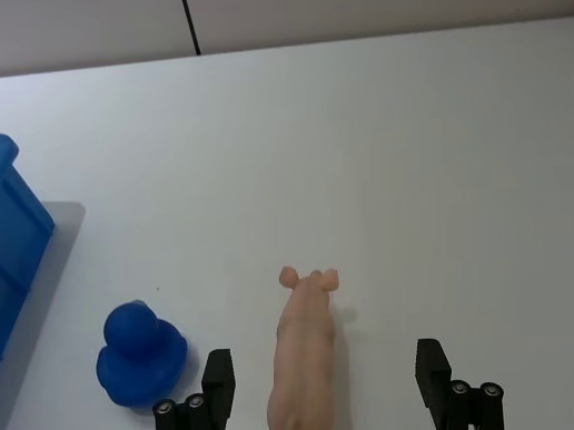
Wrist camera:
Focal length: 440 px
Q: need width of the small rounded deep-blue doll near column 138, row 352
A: 0.045 meters.
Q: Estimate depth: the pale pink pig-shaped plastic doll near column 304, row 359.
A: 0.207 meters.
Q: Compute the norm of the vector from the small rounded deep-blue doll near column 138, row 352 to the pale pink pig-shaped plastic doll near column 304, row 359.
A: 0.086 meters.
